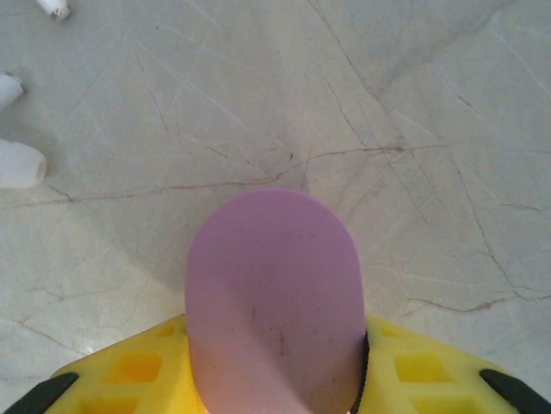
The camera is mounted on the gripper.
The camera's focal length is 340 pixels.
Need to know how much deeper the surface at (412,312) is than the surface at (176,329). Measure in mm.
Roughly 20 mm.
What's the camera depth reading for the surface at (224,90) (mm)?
Roughly 96 mm.
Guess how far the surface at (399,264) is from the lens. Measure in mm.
Roughly 100 mm.
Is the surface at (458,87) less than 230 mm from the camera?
Yes.
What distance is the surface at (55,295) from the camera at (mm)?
Roughly 99 mm.
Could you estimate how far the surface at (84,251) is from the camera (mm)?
Roughly 98 mm.
